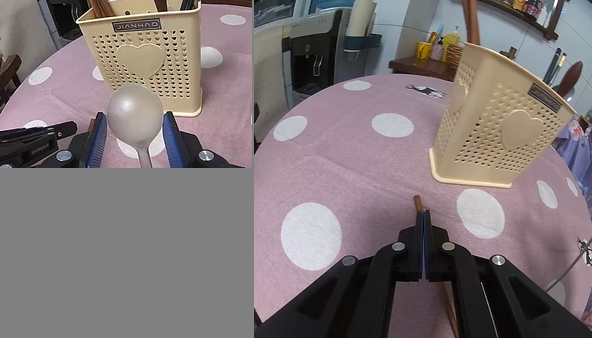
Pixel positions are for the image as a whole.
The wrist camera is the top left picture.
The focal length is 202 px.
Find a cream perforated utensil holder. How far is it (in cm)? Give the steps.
Location: (150, 55)
Edge pixels: (92, 55), (200, 54)
Size in pixels = √((200 - 92)² + (55 - 54)²) = 108 px
Real size ≈ 13.0 cm
Depth = focal length · real size / size in pixels = 202 · 13.0 / 108 = 24.3 cm
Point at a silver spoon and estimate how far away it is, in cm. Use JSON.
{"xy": [136, 117], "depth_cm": 12.3}
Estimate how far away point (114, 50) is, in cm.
23.7
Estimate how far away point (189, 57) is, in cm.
21.4
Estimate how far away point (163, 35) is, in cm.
20.5
